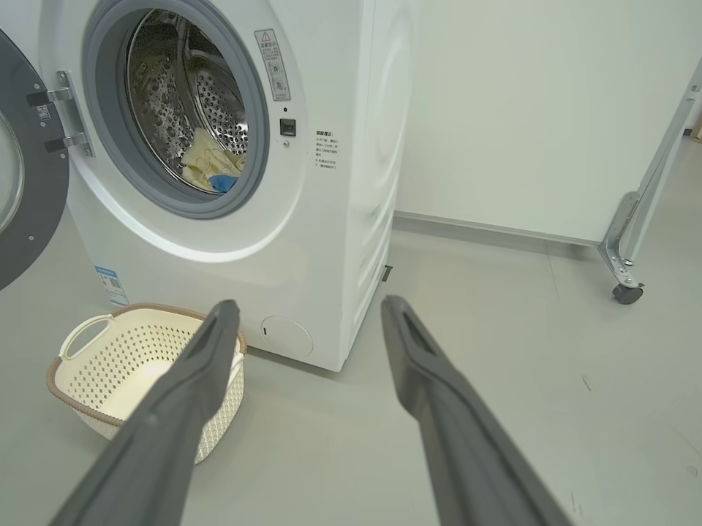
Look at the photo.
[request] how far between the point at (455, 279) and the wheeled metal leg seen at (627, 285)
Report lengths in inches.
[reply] Around 16.5 inches.
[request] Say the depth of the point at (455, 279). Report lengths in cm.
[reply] Somewhere near 105.0 centimeters.
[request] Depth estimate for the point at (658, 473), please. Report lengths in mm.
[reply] The camera is 618 millimeters from the point at (658, 473).
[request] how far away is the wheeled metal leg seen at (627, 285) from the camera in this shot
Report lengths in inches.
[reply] The depth is 39.0 inches.
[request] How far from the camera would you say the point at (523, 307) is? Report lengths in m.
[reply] 0.969 meters, roughly.
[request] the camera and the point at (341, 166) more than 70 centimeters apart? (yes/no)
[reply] no
